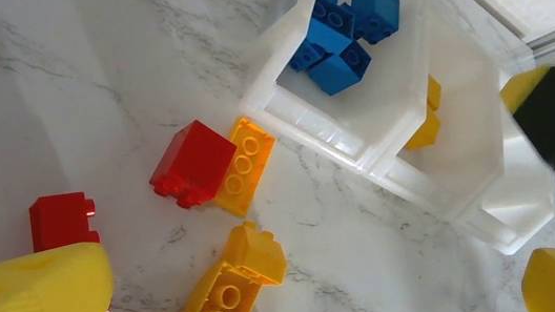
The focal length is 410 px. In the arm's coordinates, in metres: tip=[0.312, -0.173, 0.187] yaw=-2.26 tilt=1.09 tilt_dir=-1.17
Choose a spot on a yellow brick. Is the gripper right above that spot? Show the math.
Yellow brick: pixel (246, 164)
Spot straight below the gripper: (100, 285)
Gap right in the image ≈ 0.076 m
Gap up in the image ≈ 0.084 m
Image right, in the arm's axes = (cos(yaw), sin(yaw)) = (cos(-2.26), sin(-2.26)) = (-0.636, -0.772)
Image up, in the arm's axes = (-sin(yaw), cos(yaw)) = (0.772, -0.636)
Move = gap right × image right + gap up × image up = 0.076 × (-0.636, -0.772) + 0.084 × (0.772, -0.636) = (0.017, -0.112) m
New position = tip + move = (0.312, -0.173) + (0.017, -0.112) = (0.329, -0.285) m
Distance to move = √(0.017² + (-0.112)²) = 0.113 m
Lined up (within 0.02 m)? 0.113 ≥ 0.02, so no
